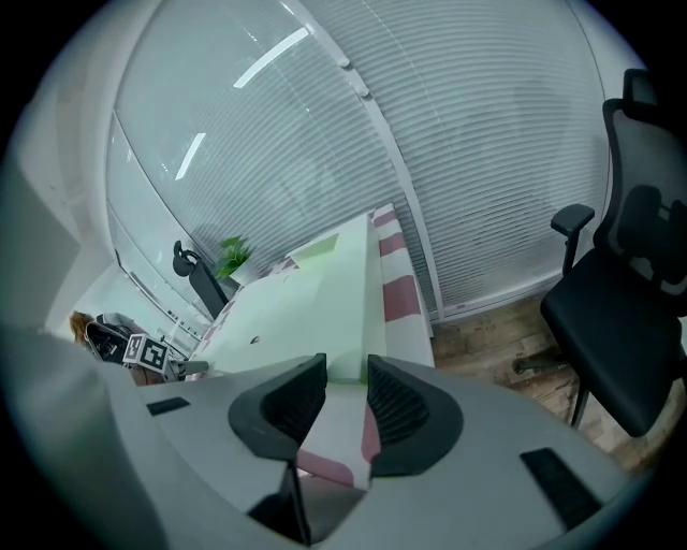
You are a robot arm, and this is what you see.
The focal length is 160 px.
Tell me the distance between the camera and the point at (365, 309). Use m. It's about 0.146 m away.
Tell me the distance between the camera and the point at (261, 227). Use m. It's about 0.656 m away.
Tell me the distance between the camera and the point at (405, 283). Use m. It's about 0.211 m away.
